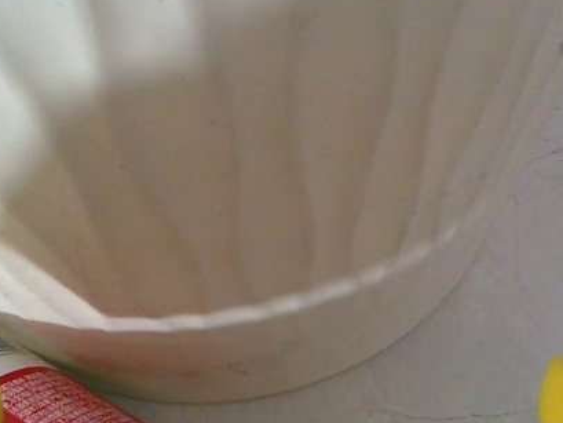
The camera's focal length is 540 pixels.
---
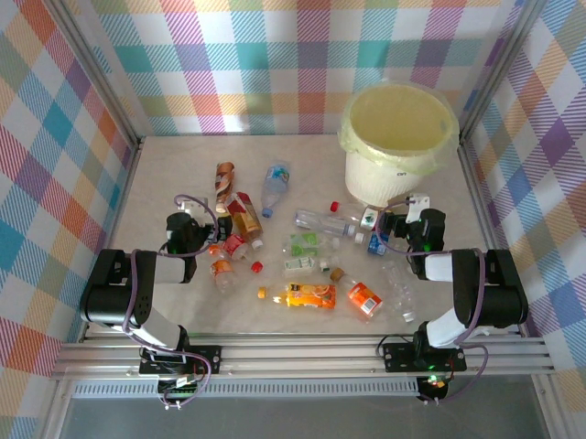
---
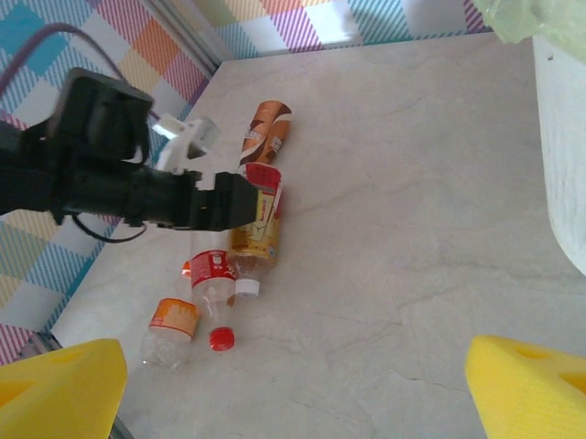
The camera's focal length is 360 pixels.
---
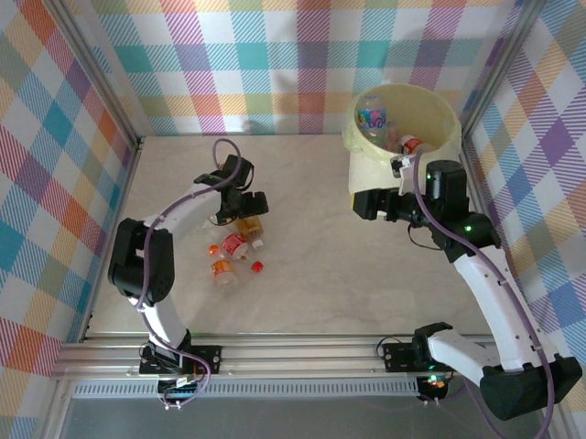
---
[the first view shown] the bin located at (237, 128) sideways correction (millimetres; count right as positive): -4
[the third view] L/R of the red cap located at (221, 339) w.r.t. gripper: left
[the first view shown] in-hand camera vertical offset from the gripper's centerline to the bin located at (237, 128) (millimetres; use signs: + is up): 48
